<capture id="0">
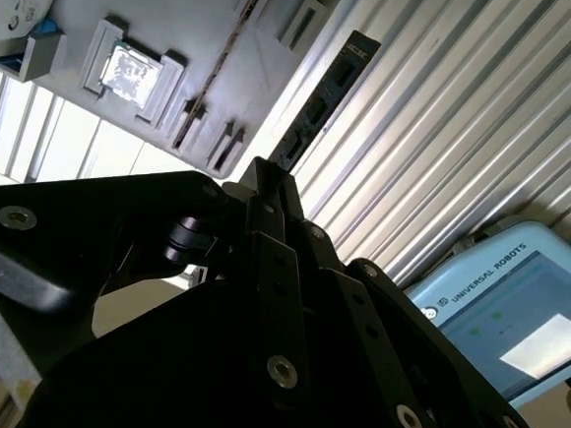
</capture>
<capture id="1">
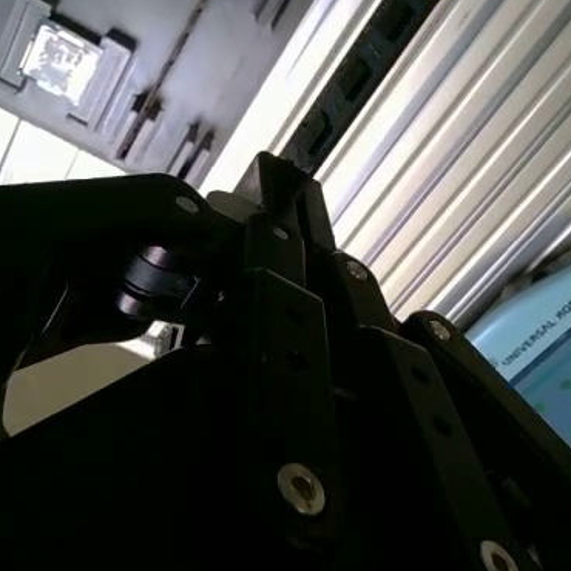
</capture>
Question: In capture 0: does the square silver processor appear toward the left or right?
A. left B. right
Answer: A

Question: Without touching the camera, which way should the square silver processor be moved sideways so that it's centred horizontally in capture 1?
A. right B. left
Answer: A

